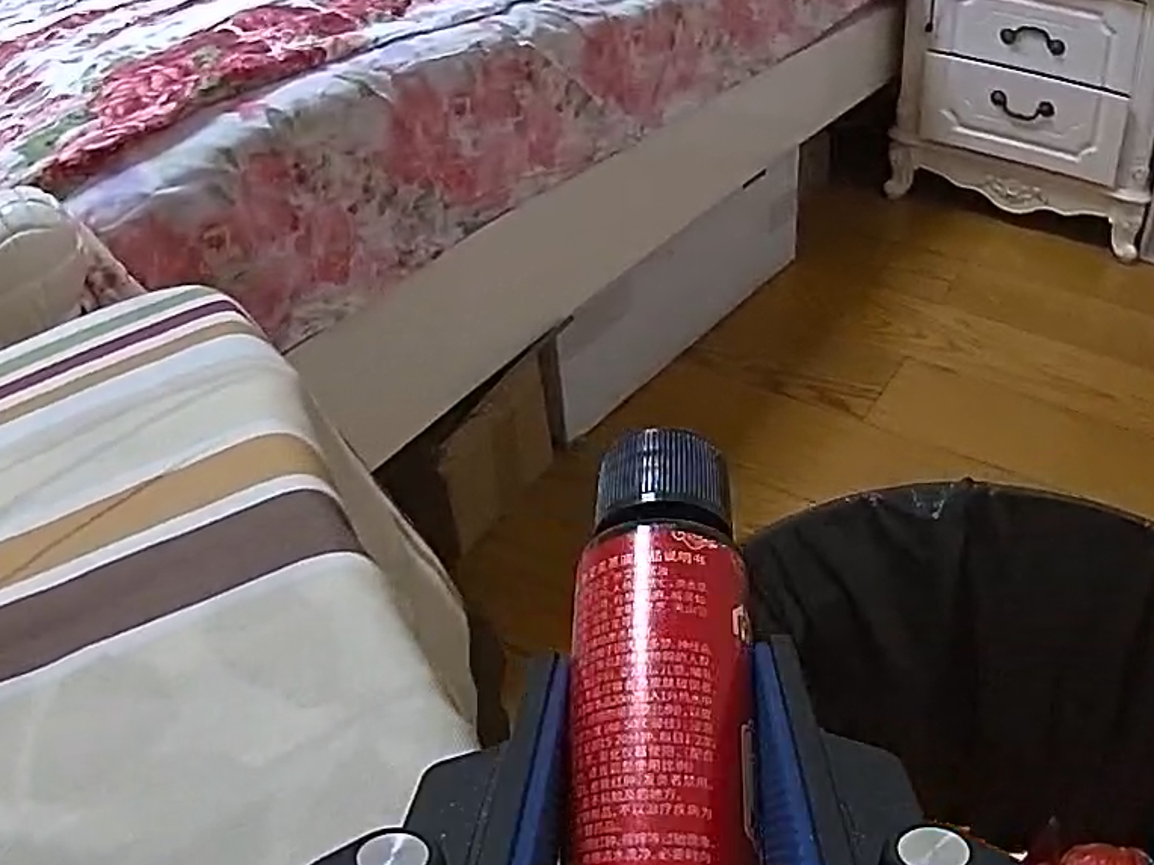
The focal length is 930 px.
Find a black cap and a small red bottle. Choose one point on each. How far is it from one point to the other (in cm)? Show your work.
Black cap: at (650, 467), depth ≈ 12.7 cm
Small red bottle: at (659, 843), depth ≈ 9.3 cm
Gap in the image plane ≈ 4.0 cm
Depth gap = 12.7 - 9.3 = 3.4 cm
Total distance = √(gap in the image plane² + depth gap²) = √(4.0² + 3.4²) = 5.2 cm
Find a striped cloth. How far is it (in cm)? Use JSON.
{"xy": [80, 624], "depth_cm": 20.8}
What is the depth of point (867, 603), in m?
0.330
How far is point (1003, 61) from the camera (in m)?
1.530
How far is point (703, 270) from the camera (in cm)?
135.4
